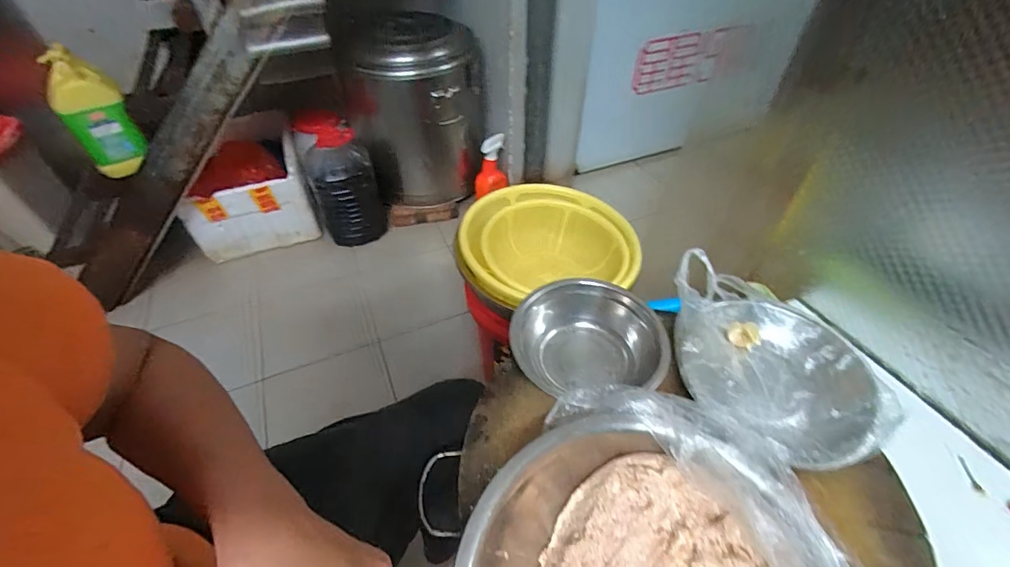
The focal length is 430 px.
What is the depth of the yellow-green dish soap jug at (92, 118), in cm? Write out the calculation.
Opposite edges: (47, 48), (139, 169)
Physical size: about 39.2 cm
Size in the image = sqrt((139 - 47)^2 + (169 - 48)^2) = 152 px
Distance = focal length * physical size / size in the image = 430 * 39.2 / 152 = 110.9 cm
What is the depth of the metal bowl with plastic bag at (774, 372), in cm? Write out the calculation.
Opposite edges: (675, 273), (900, 424)
Physical size: about 29.8 cm
Size in the image = sqrt((900 - 675)^2 + (424 - 273)^2) = 271 px
Distance = focal length * physical size / size in the image = 430 * 29.8 / 271 = 47.3 cm
